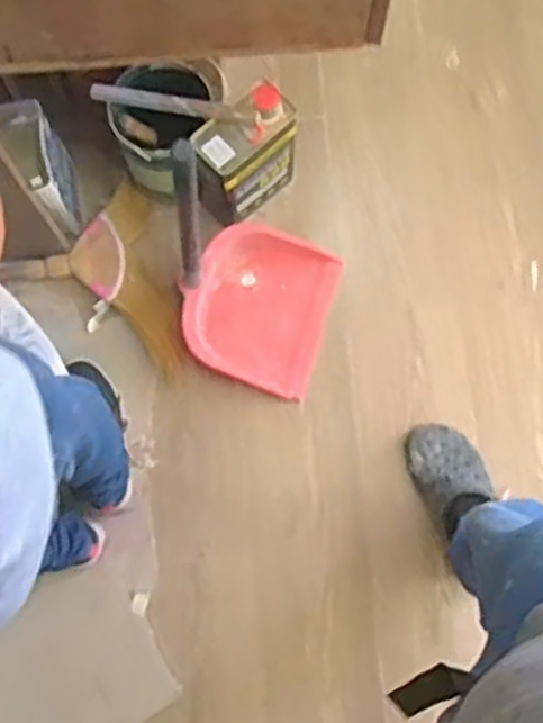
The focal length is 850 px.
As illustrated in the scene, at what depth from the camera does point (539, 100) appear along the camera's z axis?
1.642 metres

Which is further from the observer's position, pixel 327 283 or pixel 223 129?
pixel 327 283

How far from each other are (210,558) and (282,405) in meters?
0.293

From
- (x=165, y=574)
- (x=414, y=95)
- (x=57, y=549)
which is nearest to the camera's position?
(x=57, y=549)

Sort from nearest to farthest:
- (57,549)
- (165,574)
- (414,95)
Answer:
(57,549)
(165,574)
(414,95)

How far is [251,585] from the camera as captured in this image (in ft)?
4.826

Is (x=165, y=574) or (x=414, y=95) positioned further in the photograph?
(x=414, y=95)

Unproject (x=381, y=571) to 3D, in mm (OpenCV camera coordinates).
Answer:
(188, 359, 1471)

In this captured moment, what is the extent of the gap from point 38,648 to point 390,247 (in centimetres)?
93.6

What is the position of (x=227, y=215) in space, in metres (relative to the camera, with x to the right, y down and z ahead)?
(-0.082, -0.274, 1.571)

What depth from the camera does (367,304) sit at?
1.553 m

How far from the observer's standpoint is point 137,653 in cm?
143.3

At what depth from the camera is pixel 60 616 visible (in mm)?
1426

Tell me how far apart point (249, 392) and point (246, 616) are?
38.2 centimetres

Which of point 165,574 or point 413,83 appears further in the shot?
point 413,83

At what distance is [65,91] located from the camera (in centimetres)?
155.5

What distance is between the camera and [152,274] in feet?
5.061

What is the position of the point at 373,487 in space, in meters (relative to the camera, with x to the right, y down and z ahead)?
(0.178, 0.219, 1.498)

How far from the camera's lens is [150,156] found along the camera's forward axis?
4.581 ft

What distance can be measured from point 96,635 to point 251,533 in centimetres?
30.9

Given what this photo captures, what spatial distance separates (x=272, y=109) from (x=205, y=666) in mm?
930

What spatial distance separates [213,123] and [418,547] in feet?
2.611

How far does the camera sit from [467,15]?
5.601ft
